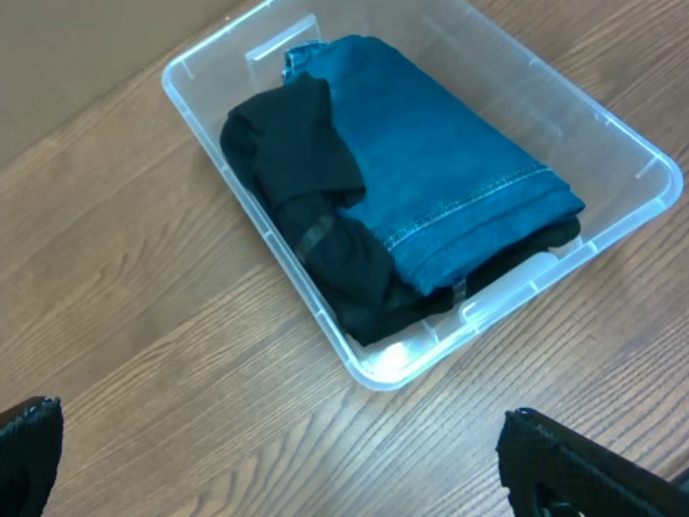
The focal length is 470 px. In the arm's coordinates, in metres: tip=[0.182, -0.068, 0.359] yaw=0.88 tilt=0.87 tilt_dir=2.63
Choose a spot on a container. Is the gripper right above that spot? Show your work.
Container: pixel (622, 177)
Going straight down, the gripper lands at: (365, 448)
Error right in the picture ≈ 0.218 m
Error up in the picture ≈ 0.197 m
Picture right, in the arm's axes = (cos(yaw), sin(yaw)) = (cos(0.88), sin(0.88)) = (0.637, 0.771)
Picture up, in the arm's axes = (-sin(yaw), cos(yaw)) = (-0.771, 0.637)
Move = error right * picture right + error up * picture up = 0.218 * (0.637, 0.771) + 0.197 * (-0.771, 0.637) = (-0.013, 0.294) m
Target = tip + move = (0.182, -0.068) + (-0.013, 0.294) = (0.169, 0.226) m
Length of the move = sqrt((-0.013)^2 + 0.294^2) = 0.294 m
Lined up (within 0.02 m)? 0.294 >= 0.02, so no
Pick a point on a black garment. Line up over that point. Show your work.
Black garment: pixel (284, 148)
Going straight down, the gripper lands at: (365, 448)
Error right in the picture ≈ -0.050 m
Error up in the picture ≈ 0.246 m
Picture right, in the arm's axes = (cos(yaw), sin(yaw)) = (cos(0.88), sin(0.88)) = (0.637, 0.771)
Picture up, in the arm's axes = (-sin(yaw), cos(yaw)) = (-0.771, 0.637)
Move = error right * picture right + error up * picture up = -0.050 * (0.637, 0.771) + 0.246 * (-0.771, 0.637) = (-0.222, 0.118) m
Target = tip + move = (0.182, -0.068) + (-0.222, 0.118) = (-0.040, 0.050) m
Length of the move = sqrt((-0.222)^2 + 0.118^2) = 0.251 m
Lined up before moving (within 0.02 m)? 0.251 >= 0.02, so no
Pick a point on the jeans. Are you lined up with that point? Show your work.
Jeans: pixel (462, 194)
Going straight down, the gripper lands at: (365, 448)
Error right in the picture ≈ 0.098 m
Error up in the picture ≈ 0.197 m
Picture right, in the arm's axes = (cos(yaw), sin(yaw)) = (cos(0.88), sin(0.88)) = (0.637, 0.771)
Picture up, in the arm's axes = (-sin(yaw), cos(yaw)) = (-0.771, 0.637)
Move = error right * picture right + error up * picture up = 0.098 * (0.637, 0.771) + 0.197 * (-0.771, 0.637) = (-0.089, 0.201) m
Target = tip + move = (0.182, -0.068) + (-0.089, 0.201) = (0.093, 0.133) m
Length of the move = sqrt((-0.089)^2 + 0.201^2) = 0.220 m
Lined up (within 0.02 m)? 0.220 >= 0.02, so no
